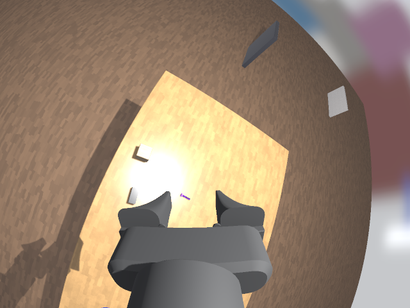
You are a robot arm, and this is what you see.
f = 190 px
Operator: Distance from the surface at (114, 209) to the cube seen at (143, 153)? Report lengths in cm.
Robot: It comes to 19.3 centimetres.
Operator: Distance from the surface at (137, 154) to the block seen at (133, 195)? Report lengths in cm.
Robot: It comes to 11.9 centimetres.
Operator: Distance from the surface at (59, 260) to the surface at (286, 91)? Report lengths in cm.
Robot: It comes to 276.6 centimetres.
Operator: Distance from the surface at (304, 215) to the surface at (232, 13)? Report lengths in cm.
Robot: It comes to 271.7 centimetres.
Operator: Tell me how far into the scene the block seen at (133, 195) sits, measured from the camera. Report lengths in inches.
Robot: That's 20.7 inches.
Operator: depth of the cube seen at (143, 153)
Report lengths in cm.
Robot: It's 54.8 centimetres away.
